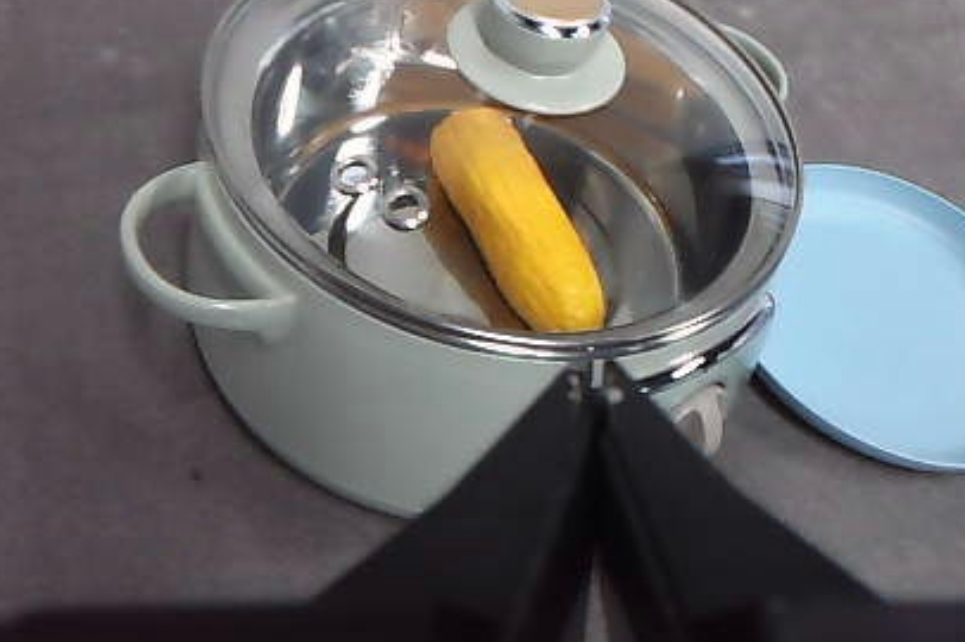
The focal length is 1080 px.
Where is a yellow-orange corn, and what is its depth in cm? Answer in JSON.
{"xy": [514, 219], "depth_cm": 45.4}
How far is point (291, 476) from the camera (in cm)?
44.5
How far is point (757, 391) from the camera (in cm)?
53.5
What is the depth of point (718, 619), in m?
0.07
